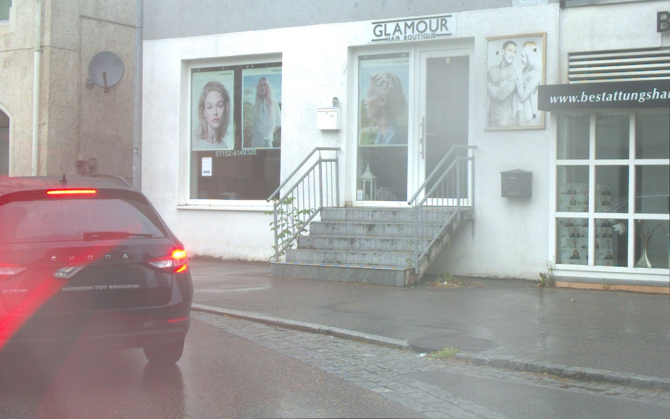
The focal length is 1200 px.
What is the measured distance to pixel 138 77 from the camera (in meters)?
23.7

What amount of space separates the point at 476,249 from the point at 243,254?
165 inches

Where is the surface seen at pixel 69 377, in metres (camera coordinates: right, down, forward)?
(-1.85, 1.21, 8.42)

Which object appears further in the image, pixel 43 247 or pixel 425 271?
pixel 425 271

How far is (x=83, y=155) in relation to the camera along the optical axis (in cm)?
2232

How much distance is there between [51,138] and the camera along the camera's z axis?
21.8 metres

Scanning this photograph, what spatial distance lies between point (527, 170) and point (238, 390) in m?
8.42

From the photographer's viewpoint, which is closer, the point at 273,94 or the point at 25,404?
the point at 25,404

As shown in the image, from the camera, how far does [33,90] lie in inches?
873

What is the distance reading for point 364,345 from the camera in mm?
10694

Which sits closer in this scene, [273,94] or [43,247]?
[43,247]

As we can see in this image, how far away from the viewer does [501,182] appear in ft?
53.2

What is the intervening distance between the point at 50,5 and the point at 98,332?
1480cm

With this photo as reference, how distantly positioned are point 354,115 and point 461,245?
2639 millimetres

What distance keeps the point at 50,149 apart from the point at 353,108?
22.5ft

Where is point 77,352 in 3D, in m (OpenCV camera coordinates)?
(-1.76, 1.01, 8.26)

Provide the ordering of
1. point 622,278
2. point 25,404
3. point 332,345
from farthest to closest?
1. point 622,278
2. point 332,345
3. point 25,404

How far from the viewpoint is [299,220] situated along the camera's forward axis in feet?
59.6

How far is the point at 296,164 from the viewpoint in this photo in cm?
1829

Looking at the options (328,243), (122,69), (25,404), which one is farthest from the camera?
(122,69)

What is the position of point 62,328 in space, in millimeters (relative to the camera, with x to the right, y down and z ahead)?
(-1823, 825, 8061)

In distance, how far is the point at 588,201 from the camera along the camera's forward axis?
15.5 meters

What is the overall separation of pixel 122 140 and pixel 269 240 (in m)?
5.91
